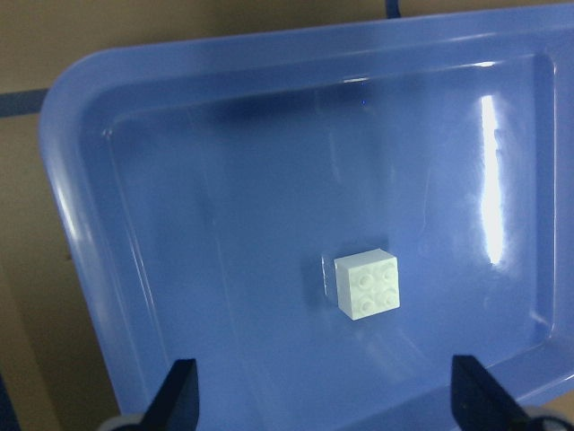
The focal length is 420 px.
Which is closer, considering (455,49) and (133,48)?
(133,48)

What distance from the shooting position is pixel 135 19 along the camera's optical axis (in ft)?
0.630

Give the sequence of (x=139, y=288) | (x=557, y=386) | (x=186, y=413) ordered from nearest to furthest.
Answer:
(x=186, y=413) < (x=139, y=288) < (x=557, y=386)

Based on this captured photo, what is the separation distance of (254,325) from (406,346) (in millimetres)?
111

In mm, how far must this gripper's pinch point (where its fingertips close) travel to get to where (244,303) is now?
85

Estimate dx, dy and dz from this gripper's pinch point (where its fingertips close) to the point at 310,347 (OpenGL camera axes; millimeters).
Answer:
(1, -23, -96)

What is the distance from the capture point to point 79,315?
0.684ft

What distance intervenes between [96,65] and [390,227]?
182 mm

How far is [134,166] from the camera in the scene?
202mm

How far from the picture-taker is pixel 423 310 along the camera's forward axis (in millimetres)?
282

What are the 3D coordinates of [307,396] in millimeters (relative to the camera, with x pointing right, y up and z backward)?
(11, -113, -263)

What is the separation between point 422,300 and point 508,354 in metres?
0.101

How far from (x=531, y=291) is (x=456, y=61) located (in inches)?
7.21

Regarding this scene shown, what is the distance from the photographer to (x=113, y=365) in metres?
0.187

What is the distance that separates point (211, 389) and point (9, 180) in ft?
0.494

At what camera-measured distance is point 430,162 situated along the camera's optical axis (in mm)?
260

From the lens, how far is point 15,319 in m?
0.199

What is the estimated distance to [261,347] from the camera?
0.245 meters

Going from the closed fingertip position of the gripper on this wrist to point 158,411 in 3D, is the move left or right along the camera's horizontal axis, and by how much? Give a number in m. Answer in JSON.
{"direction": "left", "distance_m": 0.048}

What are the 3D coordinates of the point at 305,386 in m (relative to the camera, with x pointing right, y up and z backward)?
(0.010, -0.106, -0.261)

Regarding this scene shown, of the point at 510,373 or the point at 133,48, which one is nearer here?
the point at 133,48

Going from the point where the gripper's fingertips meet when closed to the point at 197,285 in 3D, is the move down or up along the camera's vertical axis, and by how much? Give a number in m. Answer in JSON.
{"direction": "up", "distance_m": 0.020}

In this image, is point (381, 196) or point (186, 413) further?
point (381, 196)

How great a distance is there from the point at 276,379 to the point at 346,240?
0.310 ft

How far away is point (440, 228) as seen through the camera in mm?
273

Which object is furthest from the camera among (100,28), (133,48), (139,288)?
(139,288)

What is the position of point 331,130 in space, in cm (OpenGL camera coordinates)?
(2.4, 4.9, -23.4)
